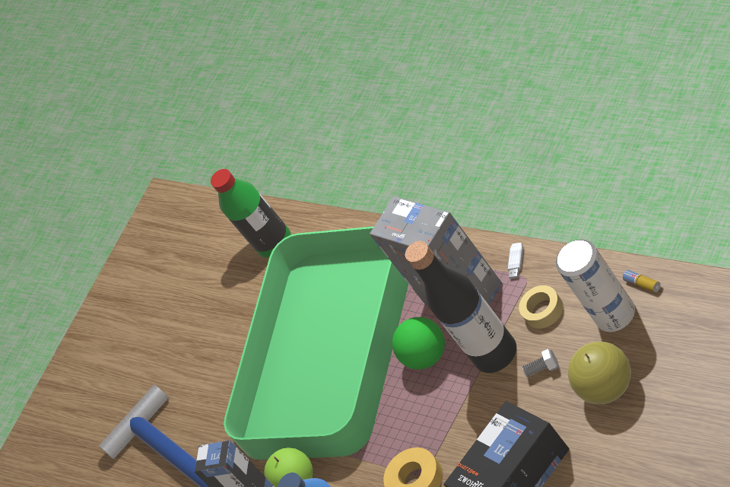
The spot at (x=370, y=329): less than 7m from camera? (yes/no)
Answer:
Yes.
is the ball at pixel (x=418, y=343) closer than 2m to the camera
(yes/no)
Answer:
No.
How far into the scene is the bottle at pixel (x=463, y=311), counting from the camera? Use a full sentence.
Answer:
In camera coordinates, the bottle at pixel (x=463, y=311) has a depth of 3.09m.
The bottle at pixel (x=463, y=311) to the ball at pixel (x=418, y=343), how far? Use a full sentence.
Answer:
A straight line from the bottle at pixel (x=463, y=311) to the ball at pixel (x=418, y=343) would be 0.12m long.
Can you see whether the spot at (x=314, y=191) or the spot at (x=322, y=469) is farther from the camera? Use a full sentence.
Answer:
Depth comparison of the spot at (x=314, y=191) and the spot at (x=322, y=469): the farther is the spot at (x=314, y=191).
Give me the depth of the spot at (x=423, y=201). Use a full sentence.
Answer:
The spot at (x=423, y=201) is at a depth of 4.50m.
